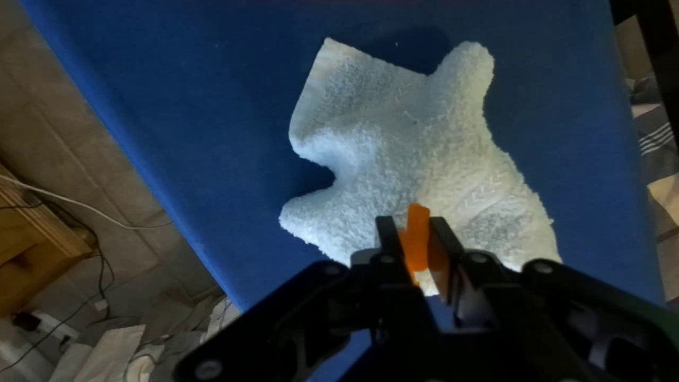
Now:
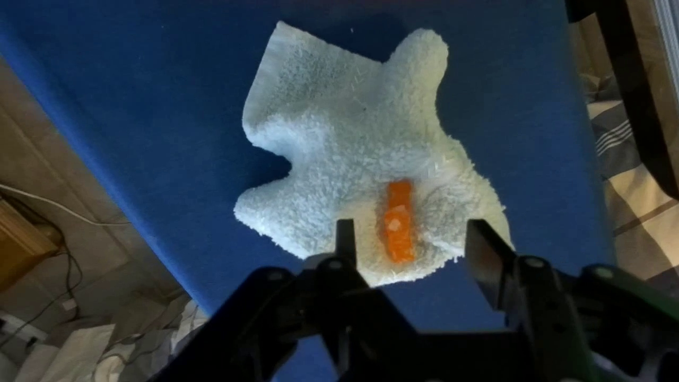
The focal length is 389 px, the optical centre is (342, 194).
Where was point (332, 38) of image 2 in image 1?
[377, 53]
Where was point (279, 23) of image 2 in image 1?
[327, 39]
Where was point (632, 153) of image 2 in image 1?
[671, 158]
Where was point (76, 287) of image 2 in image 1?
[108, 288]
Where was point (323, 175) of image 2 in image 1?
[374, 189]
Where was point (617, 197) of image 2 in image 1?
[656, 204]
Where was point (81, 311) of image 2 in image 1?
[112, 311]
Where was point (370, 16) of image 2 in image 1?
[415, 30]
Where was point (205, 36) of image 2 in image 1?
[256, 52]
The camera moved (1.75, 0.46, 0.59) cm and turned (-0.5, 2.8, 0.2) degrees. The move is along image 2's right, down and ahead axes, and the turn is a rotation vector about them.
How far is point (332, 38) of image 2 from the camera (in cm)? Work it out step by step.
Same point in image 1: (377, 53)
Lens distortion: small
With the camera's turn undone = (377, 53) rotated by (0.5, -2.8, -0.2) degrees = (357, 50)
Shift in x = 357 − 332 = 25 px
Pixels from centre = 357 − 342 = 15 px
Depth = (focal length × move right − pixels from centre × move ahead) ÷ shift = (389 × 1.75 − 15 × 0.59) ÷ 25 = (680.75 − 8.85) ÷ 25 = 671.9 ÷ 25 = 26.9 cm
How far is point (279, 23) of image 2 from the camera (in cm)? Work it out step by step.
Same point in image 1: (327, 39)
Lens distortion: small
With the camera's turn undone = (327, 39) rotated by (0.5, -2.8, -0.2) degrees = (307, 35)
Shift in x = 307 − 279 = 28 px
Pixels from centre = 307 − 342 = -35 px
Depth = (focal length × move right − pixels from centre × move ahead) ÷ shift = (389 × 1.75 − (-35) × 0.59) ÷ 28 = (680.75 − (-20.65)) ÷ 28 = 701.4 ÷ 28 = 25.1 cm
